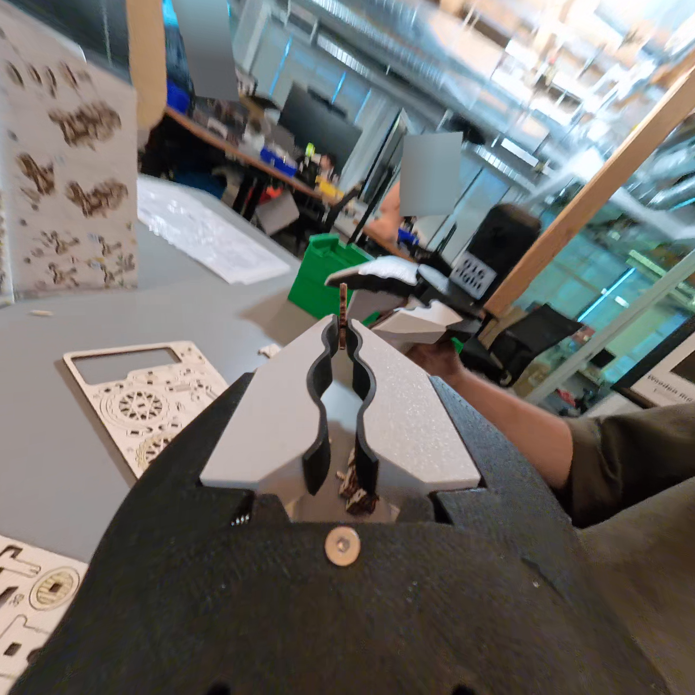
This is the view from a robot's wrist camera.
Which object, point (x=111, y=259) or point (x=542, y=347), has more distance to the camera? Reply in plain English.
For point (x=111, y=259) versus point (x=542, y=347), the deeper object is point (x=542, y=347).
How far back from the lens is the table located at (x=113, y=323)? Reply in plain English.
The camera is separated from the table located at (x=113, y=323) by 0.24m.
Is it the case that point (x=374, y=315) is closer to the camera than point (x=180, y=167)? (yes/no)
yes
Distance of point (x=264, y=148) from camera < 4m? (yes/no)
yes
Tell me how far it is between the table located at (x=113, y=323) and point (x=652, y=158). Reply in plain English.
Going straight from the table located at (x=113, y=323) to point (x=652, y=158) covers 4.34m.
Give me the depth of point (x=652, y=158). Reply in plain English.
The camera is separated from point (x=652, y=158) by 2.75m.
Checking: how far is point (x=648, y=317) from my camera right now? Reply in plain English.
Relative to the camera, point (x=648, y=317) sits at a depth of 3.79m.
